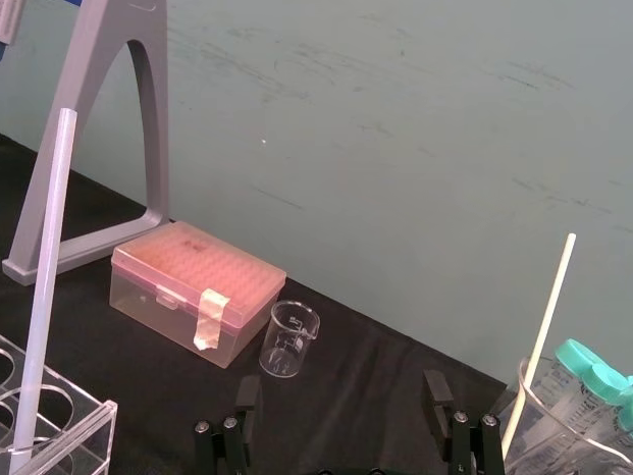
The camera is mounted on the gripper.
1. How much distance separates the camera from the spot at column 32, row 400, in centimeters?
around 17.1 cm
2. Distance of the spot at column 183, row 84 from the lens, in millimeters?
around 726 mm
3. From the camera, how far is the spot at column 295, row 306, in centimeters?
around 32.5 cm
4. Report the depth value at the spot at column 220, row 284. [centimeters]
around 31.2 cm
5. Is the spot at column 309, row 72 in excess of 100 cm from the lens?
no
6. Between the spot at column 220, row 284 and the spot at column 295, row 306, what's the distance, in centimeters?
around 6.2 cm
